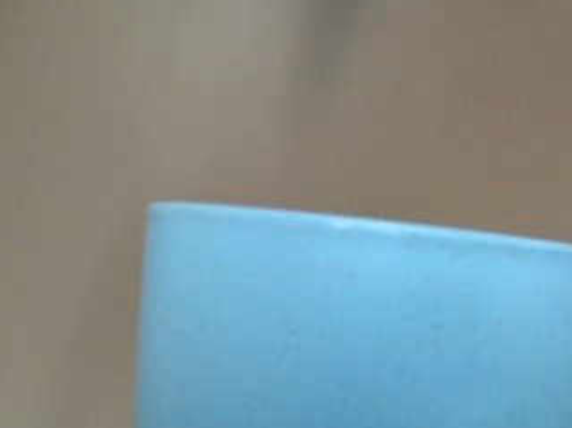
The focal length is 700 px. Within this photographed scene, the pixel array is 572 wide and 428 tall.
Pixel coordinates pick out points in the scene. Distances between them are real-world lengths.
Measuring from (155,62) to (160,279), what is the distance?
19.27 inches

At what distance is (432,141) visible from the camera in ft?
1.869

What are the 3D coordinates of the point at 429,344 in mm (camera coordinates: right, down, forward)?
(18, 16, 86)

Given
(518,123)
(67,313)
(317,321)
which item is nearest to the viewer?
(317,321)

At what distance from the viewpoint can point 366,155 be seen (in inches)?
21.73

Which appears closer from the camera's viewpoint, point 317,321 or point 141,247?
point 317,321

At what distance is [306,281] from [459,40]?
23.34 inches

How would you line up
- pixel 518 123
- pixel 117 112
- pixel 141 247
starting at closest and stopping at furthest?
pixel 141 247 < pixel 117 112 < pixel 518 123

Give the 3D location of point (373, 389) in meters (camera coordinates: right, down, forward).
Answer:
(0.011, 0.022, 0.086)

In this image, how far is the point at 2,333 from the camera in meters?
0.447

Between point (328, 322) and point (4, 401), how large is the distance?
1.279 ft

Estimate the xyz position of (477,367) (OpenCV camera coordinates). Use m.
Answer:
(0.025, 0.020, 0.087)

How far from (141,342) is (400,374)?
0.040 metres

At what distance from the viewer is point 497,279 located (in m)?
0.087

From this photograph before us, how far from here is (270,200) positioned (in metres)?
0.520

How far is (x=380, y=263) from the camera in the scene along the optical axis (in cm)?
8.5

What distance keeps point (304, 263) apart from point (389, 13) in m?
0.587

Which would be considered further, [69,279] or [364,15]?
[364,15]

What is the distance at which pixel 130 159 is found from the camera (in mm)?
520

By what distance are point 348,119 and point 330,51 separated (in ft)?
0.235

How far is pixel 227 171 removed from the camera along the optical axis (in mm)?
527

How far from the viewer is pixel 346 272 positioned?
8.6 centimetres

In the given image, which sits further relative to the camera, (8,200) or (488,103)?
(488,103)
